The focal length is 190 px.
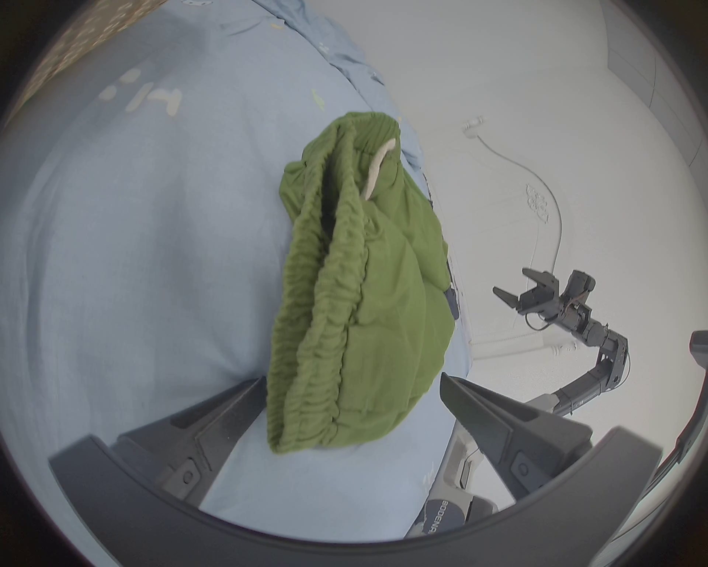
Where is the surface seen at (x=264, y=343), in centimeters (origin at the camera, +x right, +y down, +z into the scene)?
(-4.4, 2.9, 8.6)

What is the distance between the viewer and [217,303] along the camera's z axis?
0.235 ft

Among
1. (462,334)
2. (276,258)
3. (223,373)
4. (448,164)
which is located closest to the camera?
(223,373)

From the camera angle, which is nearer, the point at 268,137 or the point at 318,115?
the point at 268,137

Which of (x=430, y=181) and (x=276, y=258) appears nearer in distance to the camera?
(x=276, y=258)

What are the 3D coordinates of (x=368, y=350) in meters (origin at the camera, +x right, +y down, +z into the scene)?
(0.008, 0.036, 0.099)

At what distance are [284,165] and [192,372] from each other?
5.41 inches

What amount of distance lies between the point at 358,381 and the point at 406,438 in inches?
5.99

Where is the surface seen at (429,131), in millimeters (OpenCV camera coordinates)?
(555, -1124, 1130)

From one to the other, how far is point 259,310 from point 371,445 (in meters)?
0.14

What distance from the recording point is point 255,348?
3.22 inches

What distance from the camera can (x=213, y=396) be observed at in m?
0.06

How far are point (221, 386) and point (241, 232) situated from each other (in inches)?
2.86

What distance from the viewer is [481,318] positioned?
807 mm

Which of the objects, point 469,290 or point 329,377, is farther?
point 469,290

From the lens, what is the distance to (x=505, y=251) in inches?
30.41

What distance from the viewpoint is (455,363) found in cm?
48.9

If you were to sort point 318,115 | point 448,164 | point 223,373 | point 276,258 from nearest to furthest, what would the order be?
point 223,373
point 276,258
point 318,115
point 448,164

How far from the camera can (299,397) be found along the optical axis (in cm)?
7.1

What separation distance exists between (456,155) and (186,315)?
139.8cm

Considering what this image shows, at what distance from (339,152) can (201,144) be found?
7.7 centimetres

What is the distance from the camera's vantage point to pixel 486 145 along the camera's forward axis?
0.85m

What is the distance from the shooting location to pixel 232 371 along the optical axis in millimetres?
70
